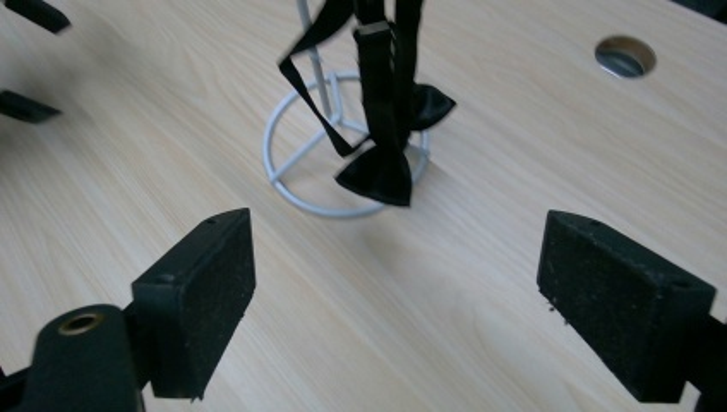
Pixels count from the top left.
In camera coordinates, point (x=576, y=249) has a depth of 8.3 cm.
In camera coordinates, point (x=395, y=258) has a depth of 26.6 cm.
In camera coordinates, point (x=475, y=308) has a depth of 24.8 cm.
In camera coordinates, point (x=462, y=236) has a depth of 26.9 cm.
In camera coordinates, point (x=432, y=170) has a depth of 29.2 cm.
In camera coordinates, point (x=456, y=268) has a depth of 26.0 cm.
